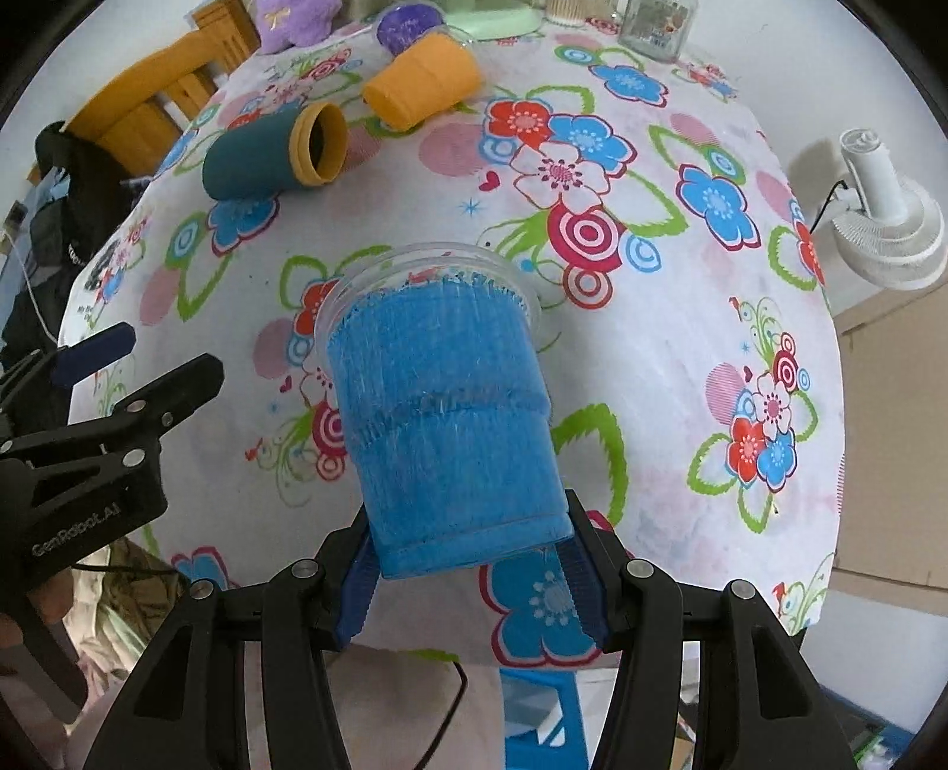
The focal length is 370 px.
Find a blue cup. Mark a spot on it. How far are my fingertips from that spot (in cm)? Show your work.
Where the fingertips would meet: at (474, 505), depth ≈ 12.9 cm
Blue cup: at (432, 365), depth ≈ 8.4 cm
Ahead = object depth − fingertip depth = 8.4 − 12.9 = -4.5 cm
Right of the fingertips ≈ -1.0 cm
Down from the fingertips ≈ -4.6 cm
Total distance = √(ahead² + right² + down²) = √((-4.5)² + (-1.0)² + (-4.6)²) = 6.5 cm
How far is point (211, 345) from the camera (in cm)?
20.3
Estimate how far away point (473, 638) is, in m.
0.168
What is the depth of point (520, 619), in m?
0.169
